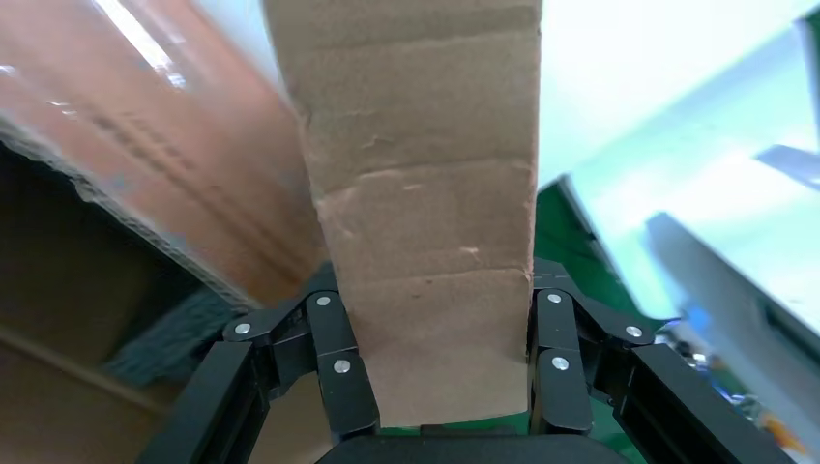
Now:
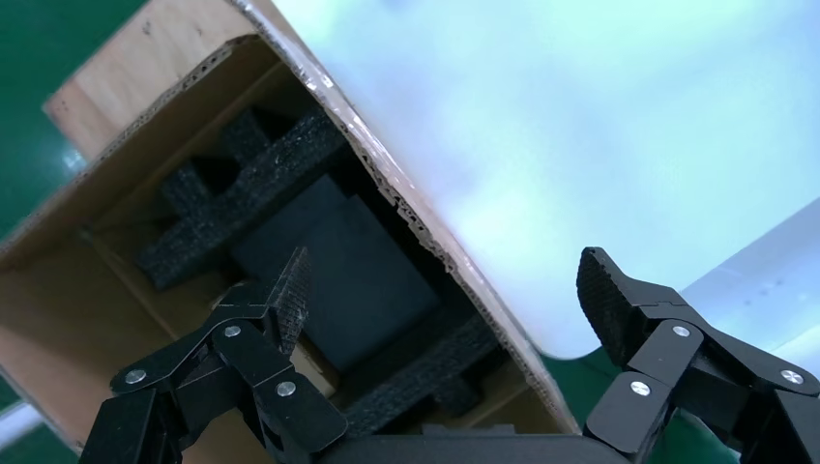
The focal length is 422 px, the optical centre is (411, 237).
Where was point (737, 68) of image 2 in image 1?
out of view
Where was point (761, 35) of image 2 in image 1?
out of view
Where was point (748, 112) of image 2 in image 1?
out of view
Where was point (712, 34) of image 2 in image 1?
out of view
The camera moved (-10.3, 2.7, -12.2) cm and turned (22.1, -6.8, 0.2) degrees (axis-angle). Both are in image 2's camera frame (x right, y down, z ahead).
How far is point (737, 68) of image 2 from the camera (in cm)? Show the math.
In image 1: out of view, so can't triangulate
Estimated depth ≈ 41.6 cm
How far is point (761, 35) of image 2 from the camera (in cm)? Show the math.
In image 1: out of view, so can't triangulate
Estimated depth ≈ 40.8 cm
